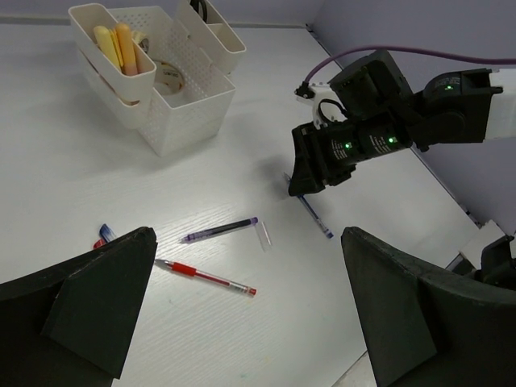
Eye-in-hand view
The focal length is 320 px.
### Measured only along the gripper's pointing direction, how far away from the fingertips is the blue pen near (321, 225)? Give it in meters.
Approximately 0.214 meters.

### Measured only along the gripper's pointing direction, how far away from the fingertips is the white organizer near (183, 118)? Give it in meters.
Approximately 0.268 meters.

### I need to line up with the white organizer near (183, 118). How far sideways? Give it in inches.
3.8 inches left or so.

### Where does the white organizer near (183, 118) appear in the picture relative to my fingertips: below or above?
In the picture, the white organizer near (183, 118) is above the fingertips.

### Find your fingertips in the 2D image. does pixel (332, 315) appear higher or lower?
In the 2D image, pixel (332, 315) appears lower than the fingertips.

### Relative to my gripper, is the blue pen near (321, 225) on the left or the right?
My answer: right.

